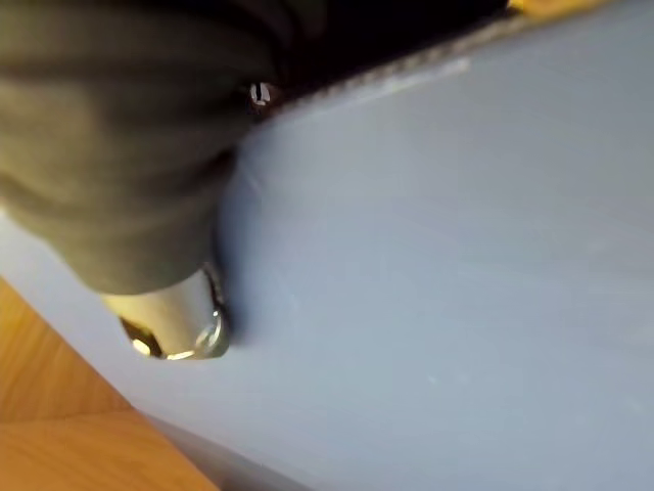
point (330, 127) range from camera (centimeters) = 9.4
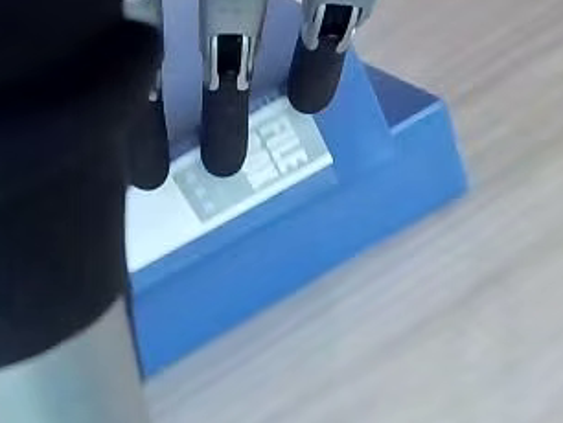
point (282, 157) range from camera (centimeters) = 17.8
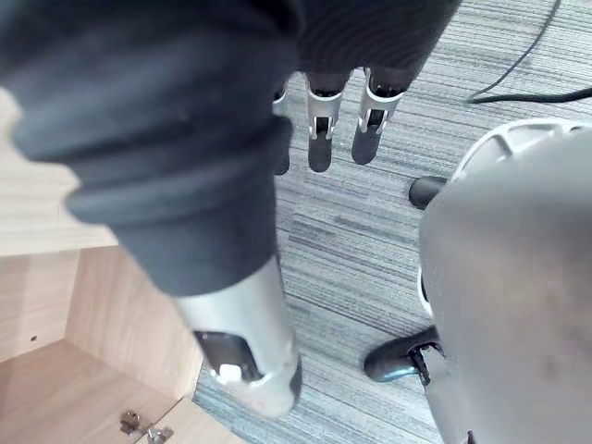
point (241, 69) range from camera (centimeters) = 4.6
